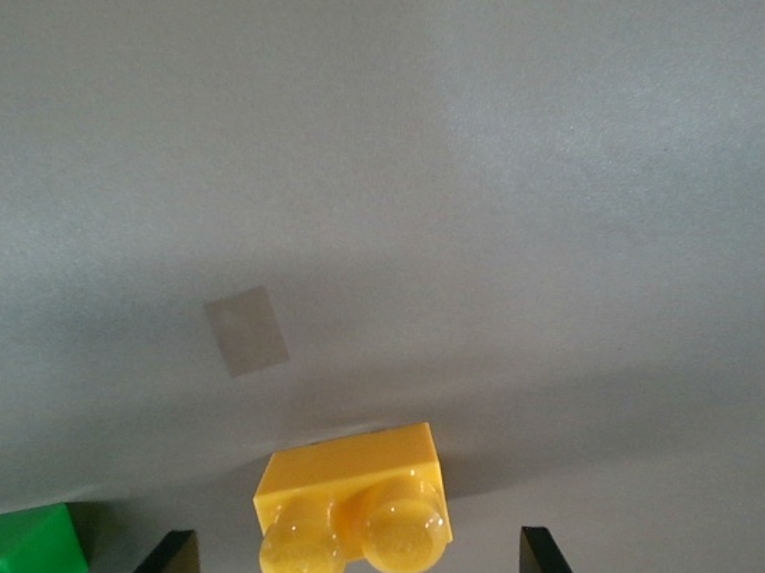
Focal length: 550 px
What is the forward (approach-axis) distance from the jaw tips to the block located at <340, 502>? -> 1.0 in.
